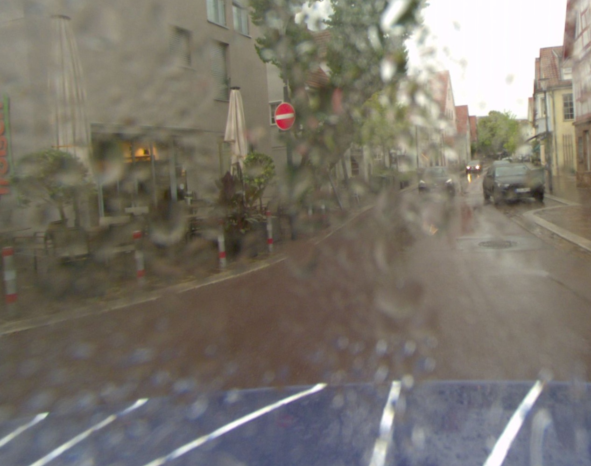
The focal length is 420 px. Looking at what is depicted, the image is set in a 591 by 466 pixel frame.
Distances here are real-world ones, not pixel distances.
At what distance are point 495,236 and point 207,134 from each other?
11424 millimetres

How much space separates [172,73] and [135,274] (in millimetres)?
9451

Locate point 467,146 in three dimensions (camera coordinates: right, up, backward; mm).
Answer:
(29998, 14702, -68251)

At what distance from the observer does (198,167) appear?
1611 centimetres

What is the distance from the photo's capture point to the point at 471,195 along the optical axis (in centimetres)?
1895

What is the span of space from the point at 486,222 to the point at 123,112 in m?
10.9

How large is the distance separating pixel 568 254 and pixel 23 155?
12.4 meters

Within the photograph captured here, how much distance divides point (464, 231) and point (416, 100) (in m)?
39.1

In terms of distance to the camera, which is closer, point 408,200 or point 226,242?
point 226,242

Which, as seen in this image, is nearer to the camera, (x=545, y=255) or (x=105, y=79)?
(x=545, y=255)

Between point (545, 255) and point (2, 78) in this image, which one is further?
point (2, 78)

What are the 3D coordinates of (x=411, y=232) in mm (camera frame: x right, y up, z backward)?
(2869, -17, -10052)

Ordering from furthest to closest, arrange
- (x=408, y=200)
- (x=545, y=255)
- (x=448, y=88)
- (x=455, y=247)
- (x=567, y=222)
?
(x=448, y=88)
(x=408, y=200)
(x=567, y=222)
(x=455, y=247)
(x=545, y=255)

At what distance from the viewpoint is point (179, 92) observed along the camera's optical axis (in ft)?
49.9

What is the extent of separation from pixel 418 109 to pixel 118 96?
36.6m

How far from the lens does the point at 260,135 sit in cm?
1903

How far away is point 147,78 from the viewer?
46.6 feet

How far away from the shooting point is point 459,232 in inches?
375

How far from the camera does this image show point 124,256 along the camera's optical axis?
7.45 meters

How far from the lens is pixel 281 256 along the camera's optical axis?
884 cm

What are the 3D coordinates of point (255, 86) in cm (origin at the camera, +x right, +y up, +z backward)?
(-157, 635, -1866)

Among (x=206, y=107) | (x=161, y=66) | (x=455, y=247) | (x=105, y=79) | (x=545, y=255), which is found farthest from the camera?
(x=206, y=107)

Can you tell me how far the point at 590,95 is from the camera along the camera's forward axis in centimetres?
1411
